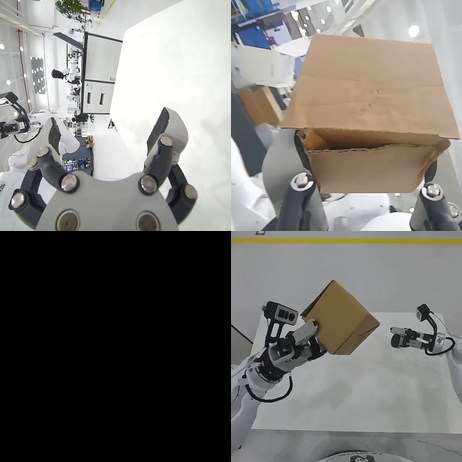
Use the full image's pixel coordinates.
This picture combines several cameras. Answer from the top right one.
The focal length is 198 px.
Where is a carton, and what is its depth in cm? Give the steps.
Pixel: (371, 103)
Edge pixels: (283, 114), (453, 114)
Apparent span = 453 - 283 = 170 px
Physical span ≈ 8.4 cm
Depth = focal length * physical span / apparent span = 198 * 8.4 / 170 = 9.8 cm
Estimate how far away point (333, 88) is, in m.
0.103
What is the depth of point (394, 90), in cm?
10.5
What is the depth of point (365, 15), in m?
8.923
